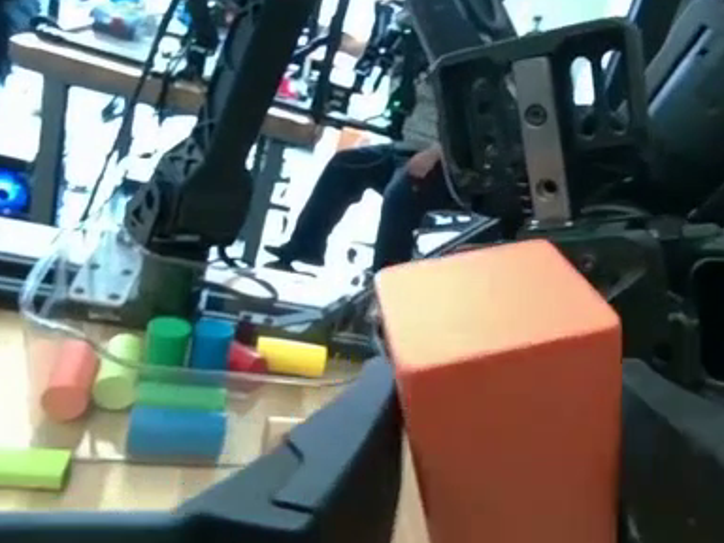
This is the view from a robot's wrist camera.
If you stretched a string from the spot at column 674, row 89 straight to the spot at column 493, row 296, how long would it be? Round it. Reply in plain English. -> The direct distance between the spot at column 674, row 89 and the spot at column 493, row 296 works out to 18 cm.
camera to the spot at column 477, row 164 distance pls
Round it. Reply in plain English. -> The estimated depth of the spot at column 477, row 164 from the camera is 18 cm.
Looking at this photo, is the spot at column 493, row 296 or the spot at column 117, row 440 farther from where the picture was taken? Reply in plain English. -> Of the spot at column 493, row 296 and the spot at column 117, row 440, the one farther from the camera is the spot at column 117, row 440.
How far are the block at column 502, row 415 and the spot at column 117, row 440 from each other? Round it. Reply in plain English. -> The distance of the block at column 502, row 415 from the spot at column 117, row 440 is about 43 cm.
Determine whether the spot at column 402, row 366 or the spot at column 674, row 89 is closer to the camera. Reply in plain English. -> Of the spot at column 402, row 366 and the spot at column 674, row 89, nearest the camera position is the spot at column 402, row 366.
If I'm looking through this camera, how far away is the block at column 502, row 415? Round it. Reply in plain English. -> Measured from the camera, the block at column 502, row 415 is 8 cm away.
